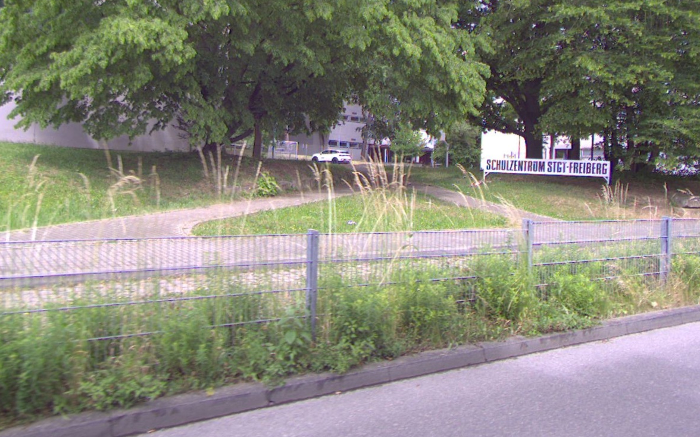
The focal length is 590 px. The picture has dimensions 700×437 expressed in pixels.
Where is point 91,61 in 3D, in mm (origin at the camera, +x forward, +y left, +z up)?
(11908, 5586, 3252)

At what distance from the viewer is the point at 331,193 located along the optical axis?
15.6 m

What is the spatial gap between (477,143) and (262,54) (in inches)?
1881

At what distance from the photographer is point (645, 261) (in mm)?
7547

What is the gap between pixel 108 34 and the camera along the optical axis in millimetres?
11493

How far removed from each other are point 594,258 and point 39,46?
40.3ft

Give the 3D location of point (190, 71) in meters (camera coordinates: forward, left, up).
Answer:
(14.34, 4.07, 3.58)

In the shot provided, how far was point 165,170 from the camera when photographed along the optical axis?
15.2 meters

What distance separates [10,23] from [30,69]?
7.15 feet

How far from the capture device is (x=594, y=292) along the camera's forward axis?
20.8 ft

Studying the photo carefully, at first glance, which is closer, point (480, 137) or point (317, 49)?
point (317, 49)

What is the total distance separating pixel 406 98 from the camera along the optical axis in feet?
56.4

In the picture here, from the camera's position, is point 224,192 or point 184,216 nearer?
point 184,216

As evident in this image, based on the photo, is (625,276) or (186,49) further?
(186,49)

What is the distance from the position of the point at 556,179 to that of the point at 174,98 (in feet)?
45.0

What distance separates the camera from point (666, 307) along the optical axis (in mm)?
6672

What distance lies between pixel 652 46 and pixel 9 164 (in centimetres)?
1844

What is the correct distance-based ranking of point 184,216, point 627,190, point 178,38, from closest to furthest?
point 184,216 → point 178,38 → point 627,190

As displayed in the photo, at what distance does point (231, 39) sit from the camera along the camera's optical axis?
13919 millimetres

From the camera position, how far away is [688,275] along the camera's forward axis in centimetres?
749

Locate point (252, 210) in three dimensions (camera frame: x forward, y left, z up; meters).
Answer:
(11.96, 2.03, 0.15)

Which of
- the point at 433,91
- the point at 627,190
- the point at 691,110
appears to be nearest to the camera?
the point at 433,91

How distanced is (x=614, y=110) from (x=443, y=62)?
31.6 ft
